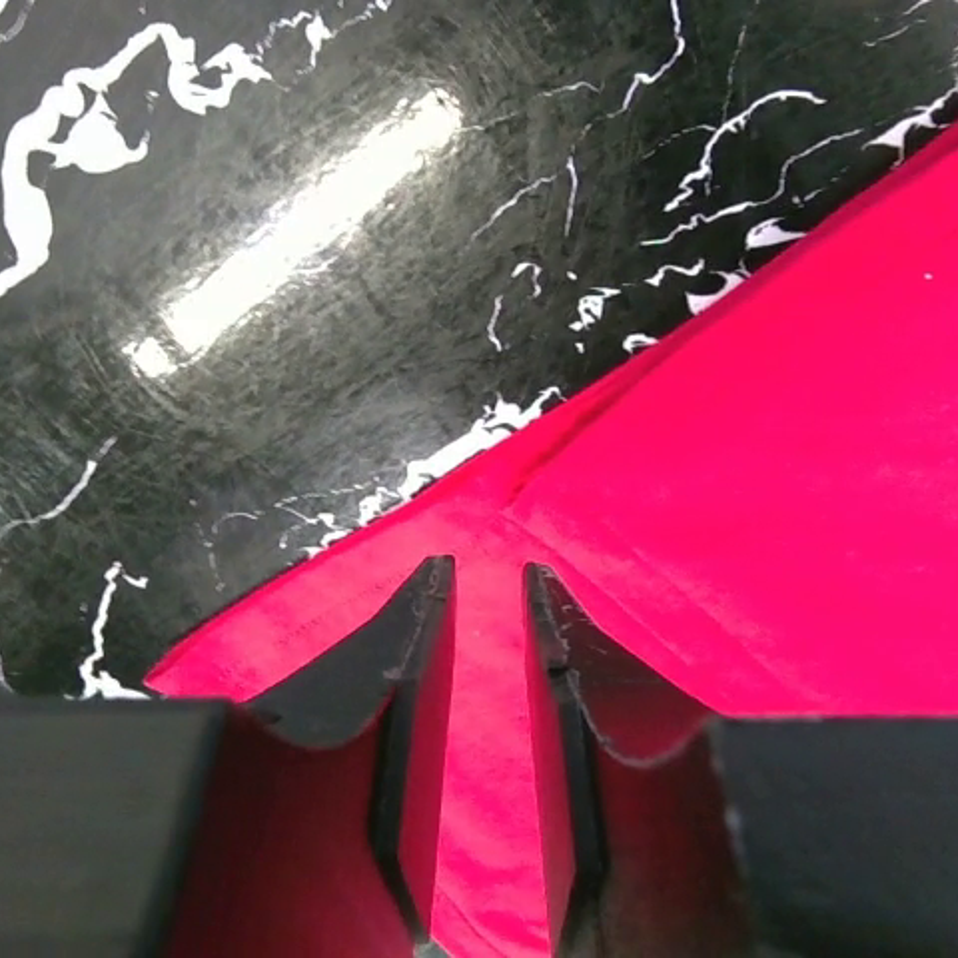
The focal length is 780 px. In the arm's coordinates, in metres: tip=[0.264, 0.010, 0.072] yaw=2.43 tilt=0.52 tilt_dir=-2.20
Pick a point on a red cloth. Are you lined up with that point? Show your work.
Red cloth: at (843, 499)
Where the gripper would land: (502, 480)
Offset right in the picture ~ 0.089 m
Offset up in the picture ~ -0.002 m
Picture right, in the arm's axes = (cos(yaw), sin(yaw)) = (cos(2.43), sin(2.43)) = (-0.757, 0.653)
Picture up, in the arm's axes = (-sin(yaw), cos(yaw)) = (-0.653, -0.757)
Move = offset right * picture right + offset up * picture up = 0.089 * (-0.757, 0.653) + (-0.002) * (-0.653, -0.757) = (-0.066, 0.060) m
Target = tip + move = (0.264, 0.010) + (-0.066, 0.060) = (0.198, 0.070) m
Distance to move = sqrt((-0.066)**2 + 0.060**2) = 0.089 m
Lined up (within 0.02 m)? 0.089 >= 0.02, so no
